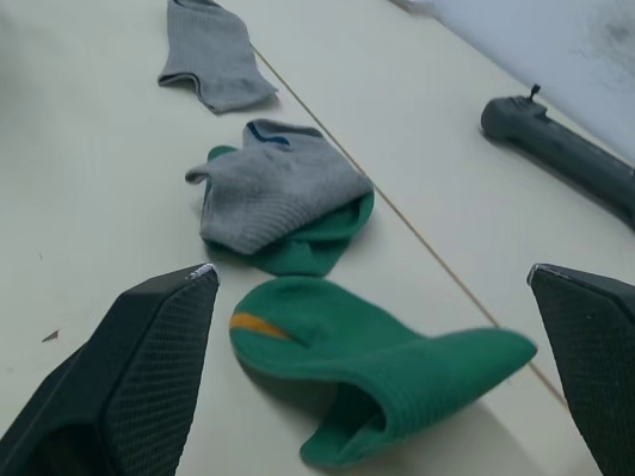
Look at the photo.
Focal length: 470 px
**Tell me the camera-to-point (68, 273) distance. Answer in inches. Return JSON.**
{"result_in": 8.8}

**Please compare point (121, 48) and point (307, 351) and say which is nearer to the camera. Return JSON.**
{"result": "point (307, 351)"}

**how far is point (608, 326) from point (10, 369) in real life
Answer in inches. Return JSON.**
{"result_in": 8.0}

